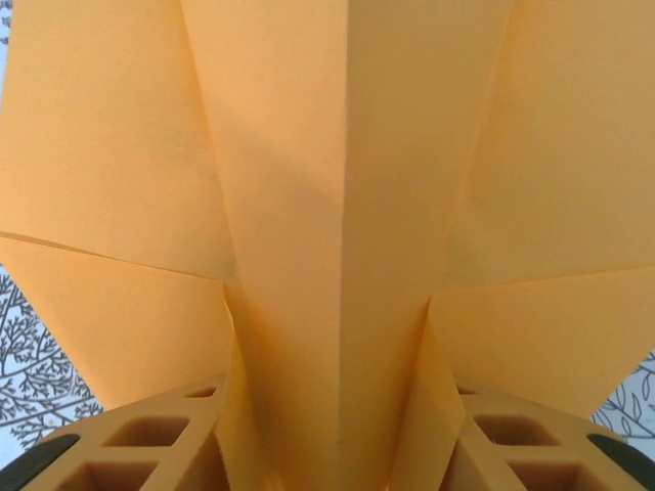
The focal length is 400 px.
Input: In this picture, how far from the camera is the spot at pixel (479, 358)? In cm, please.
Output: approximately 8.1 centimetres
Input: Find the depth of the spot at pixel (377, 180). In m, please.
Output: approximately 0.065 metres
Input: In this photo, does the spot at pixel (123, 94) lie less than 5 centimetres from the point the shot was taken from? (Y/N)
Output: N
